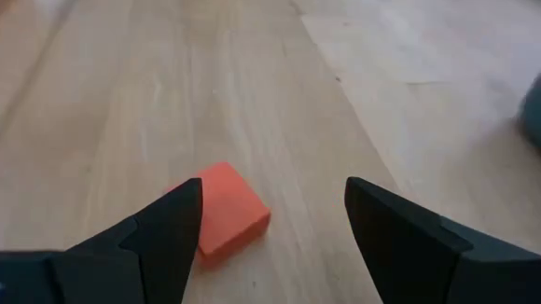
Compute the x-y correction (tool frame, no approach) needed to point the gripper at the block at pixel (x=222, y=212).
left 1.8 centimeters, then down 0.9 centimeters

